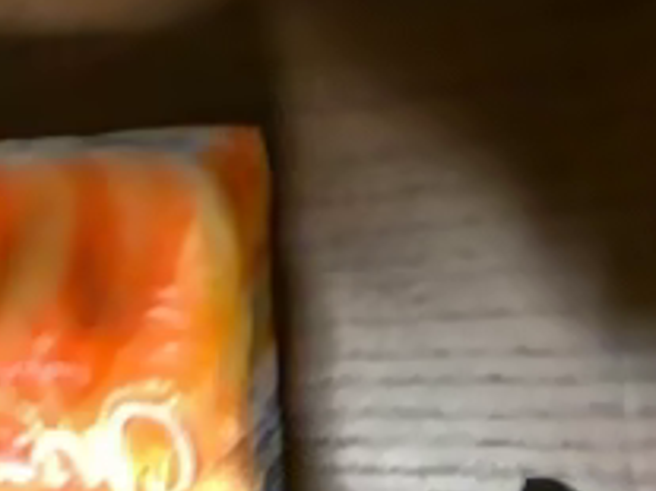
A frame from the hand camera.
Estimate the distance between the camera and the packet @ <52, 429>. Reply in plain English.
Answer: Relative to the camera, the packet @ <52, 429> sits at a depth of 4 inches.
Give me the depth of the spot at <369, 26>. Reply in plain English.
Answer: The spot at <369, 26> lies at roughly 5 inches from the camera.
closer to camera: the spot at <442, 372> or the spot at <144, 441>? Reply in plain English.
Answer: Of the spot at <442, 372> and the spot at <144, 441>, the camera is closer to the spot at <144, 441>.
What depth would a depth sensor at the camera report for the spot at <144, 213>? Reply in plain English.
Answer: The spot at <144, 213> is at a depth of 4 inches.
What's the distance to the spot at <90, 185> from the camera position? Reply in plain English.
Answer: The depth at the spot at <90, 185> is 4 inches.
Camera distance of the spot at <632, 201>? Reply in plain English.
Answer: Along the camera's viewing axis, the spot at <632, 201> is 5 inches out.
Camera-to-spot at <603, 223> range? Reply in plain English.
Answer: Judging by eye, the spot at <603, 223> is 5 inches from the camera.
